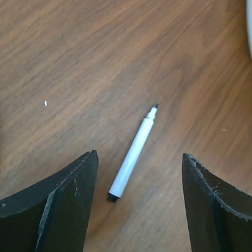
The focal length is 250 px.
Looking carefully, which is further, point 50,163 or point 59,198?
point 50,163

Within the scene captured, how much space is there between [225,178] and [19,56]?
0.198 metres

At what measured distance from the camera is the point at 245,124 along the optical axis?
22.7 centimetres

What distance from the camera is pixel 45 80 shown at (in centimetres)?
19.3

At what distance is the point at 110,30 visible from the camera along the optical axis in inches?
8.30

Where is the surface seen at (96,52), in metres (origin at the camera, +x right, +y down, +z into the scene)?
(-0.024, -0.061, 0.205)

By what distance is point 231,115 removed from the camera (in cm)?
22.5

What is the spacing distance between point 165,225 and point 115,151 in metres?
0.072

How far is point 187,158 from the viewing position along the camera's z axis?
130 millimetres

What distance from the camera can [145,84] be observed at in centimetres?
21.0

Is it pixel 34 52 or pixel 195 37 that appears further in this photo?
pixel 195 37

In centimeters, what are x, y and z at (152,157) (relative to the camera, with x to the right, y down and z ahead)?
(2.2, 2.6, 20.2)

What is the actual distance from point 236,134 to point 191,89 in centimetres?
6.0

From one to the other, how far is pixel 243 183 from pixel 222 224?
174 millimetres

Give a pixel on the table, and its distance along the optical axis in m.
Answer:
(73, 27), 0.204 m

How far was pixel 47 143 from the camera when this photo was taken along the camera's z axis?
18.7 centimetres

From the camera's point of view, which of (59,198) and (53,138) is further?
(53,138)

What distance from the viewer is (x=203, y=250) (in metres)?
0.088
